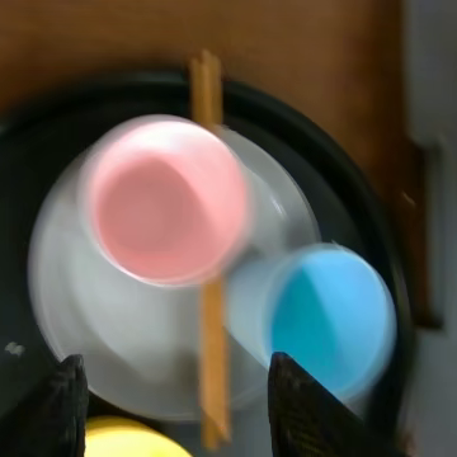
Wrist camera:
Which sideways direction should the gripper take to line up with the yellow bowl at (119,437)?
left
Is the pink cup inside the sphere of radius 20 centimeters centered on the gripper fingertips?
yes
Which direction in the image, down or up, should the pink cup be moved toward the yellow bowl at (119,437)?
down
